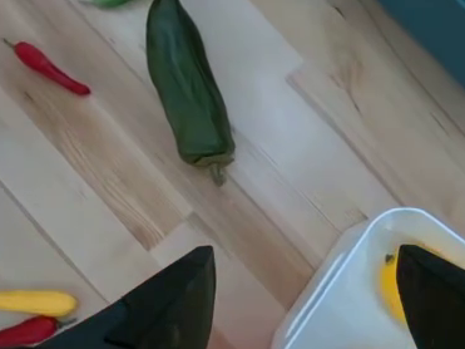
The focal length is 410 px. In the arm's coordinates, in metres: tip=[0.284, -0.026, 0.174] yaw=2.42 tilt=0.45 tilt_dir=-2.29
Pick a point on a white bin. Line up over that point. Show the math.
White bin: at (327, 313)
Spot straight below the gripper: (287, 247)
Error right in the picture ≈ 0.028 m
Error up in the picture ≈ -0.046 m
Picture right, in the arm's axes = (cos(yaw), sin(yaw)) = (cos(2.42), sin(2.42)) = (-0.751, 0.661)
Picture up, in the arm's axes = (-sin(yaw), cos(yaw)) = (-0.661, -0.751)
Move = error right × picture right + error up × picture up = 0.028 × (-0.751, 0.661) + (-0.046) × (-0.661, -0.751) = (0.009, 0.053) m
Target = tip + move = (0.284, -0.026) + (0.009, 0.053) = (0.293, 0.027) m
Distance to move = √(0.009² + 0.053²) = 0.054 m
Already lined up (within 0.02 m)? 0.054 ≥ 0.02, so no
